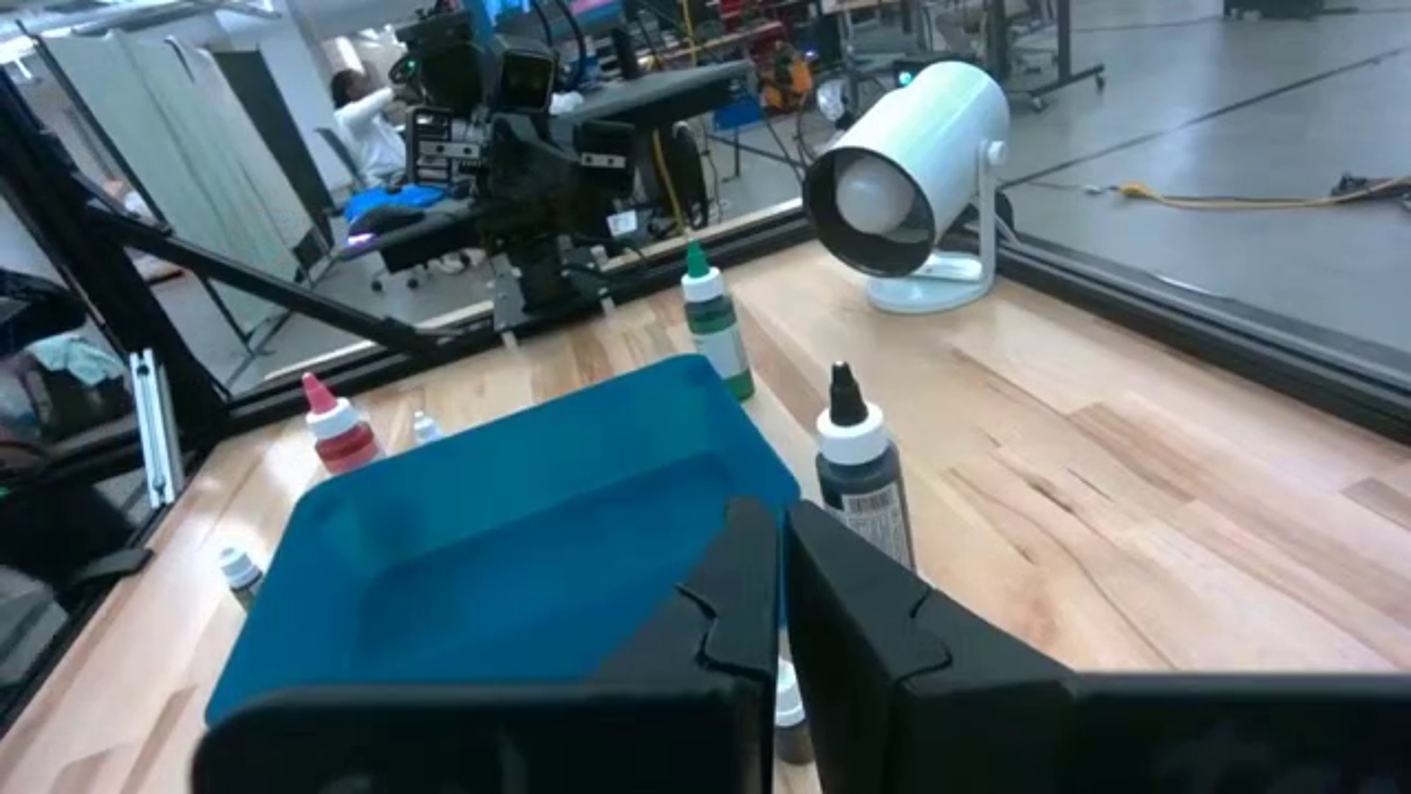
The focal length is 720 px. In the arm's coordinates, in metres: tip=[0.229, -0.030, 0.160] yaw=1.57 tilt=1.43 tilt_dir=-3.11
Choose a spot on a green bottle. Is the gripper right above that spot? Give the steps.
Green bottle: pixel (713, 320)
Going straight down, the gripper lands: below the image
Gap right in the image ~ -0.032 m
Gap up in the image ~ 0.371 m
Image right, in the arm's axes = (cos(yaw), sin(yaw)) = (cos(1.57), sin(1.57)) = (0.001, 1.000)
Image up, in the arm's axes = (-sin(yaw), cos(yaw)) = (-1.000, 0.001)
Move = gap right * image right + gap up * image up = -0.032 * (0.001, 1.000) + 0.371 * (-1.000, 0.001) = (-0.371, -0.032) m
Goal = tip + move = (0.229, -0.030) + (-0.371, -0.032) = (-0.142, -0.062) m
Length of the move = sqrt((-0.371)**2 + (-0.032)**2) = 0.372 m
Lined up (within 0.02 m)? 0.372 >= 0.02, so no
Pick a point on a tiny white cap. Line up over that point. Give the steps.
Tiny white cap: pixel (237, 565)
Going straight down, the gripper lands: below the image
Gap right in the image ~ -0.335 m
Gap up in the image ~ 0.240 m
Image right, in the arm's axes = (cos(yaw), sin(yaw)) = (cos(1.57), sin(1.57)) = (0.001, 1.000)
Image up, in the arm's axes = (-sin(yaw), cos(yaw)) = (-1.000, 0.001)
Move = gap right * image right + gap up * image up = -0.335 * (0.001, 1.000) + 0.240 * (-1.000, 0.001) = (-0.240, -0.335) m
Goal = tip + move = (0.229, -0.030) + (-0.240, -0.335) = (-0.011, -0.365) m
Length of the move = sqrt((-0.240)**2 + (-0.335)**2) = 0.412 m
Lined up to begin with (within 0.02 m)? 0.412 >= 0.02, so no
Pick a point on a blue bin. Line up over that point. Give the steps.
Blue bin: pixel (481, 559)
Going straight down, the gripper lands: below the image
Gap right in the image ~ -0.191 m
Gap up in the image ~ 0.248 m
Image right, in the arm's axes = (cos(yaw), sin(yaw)) = (cos(1.57), sin(1.57)) = (0.001, 1.000)
Image up, in the arm's axes = (-sin(yaw), cos(yaw)) = (-1.000, 0.001)
Move = gap right * image right + gap up * image up = -0.191 * (0.001, 1.000) + 0.248 * (-1.000, 0.001) = (-0.248, -0.191) m
Goal = tip + move = (0.229, -0.030) + (-0.248, -0.191) = (-0.019, -0.221) m
Length of the move = sqrt((-0.248)**2 + (-0.191)**2) = 0.313 m
Lined up to begin with (within 0.02 m)? 0.313 >= 0.02, so no
